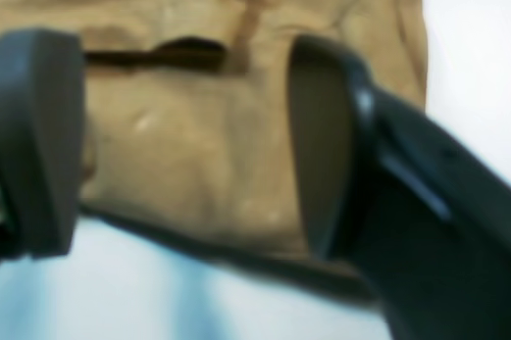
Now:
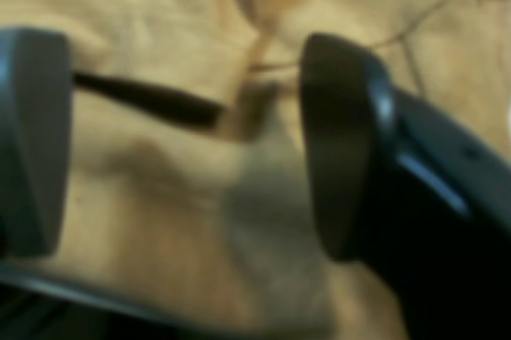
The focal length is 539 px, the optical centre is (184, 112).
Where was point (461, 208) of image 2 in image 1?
on the gripper
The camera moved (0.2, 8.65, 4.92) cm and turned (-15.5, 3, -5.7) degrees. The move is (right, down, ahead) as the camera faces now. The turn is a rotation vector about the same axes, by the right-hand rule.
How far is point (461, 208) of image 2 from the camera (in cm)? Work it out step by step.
Match in image 1: it moves with the camera, so can't triangulate
Depth by eye ≈ 6.6 cm
